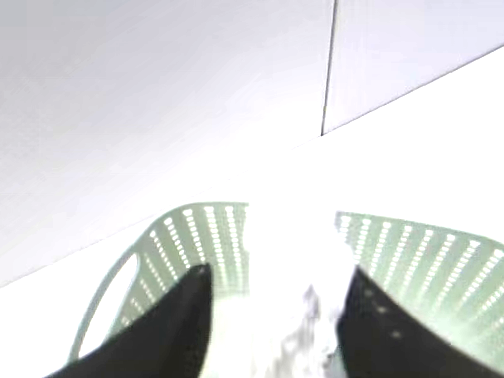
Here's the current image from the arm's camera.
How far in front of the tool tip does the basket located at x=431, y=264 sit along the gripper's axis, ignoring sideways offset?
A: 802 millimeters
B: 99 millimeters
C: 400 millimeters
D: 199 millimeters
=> B
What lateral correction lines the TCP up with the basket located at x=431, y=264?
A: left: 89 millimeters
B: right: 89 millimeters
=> B
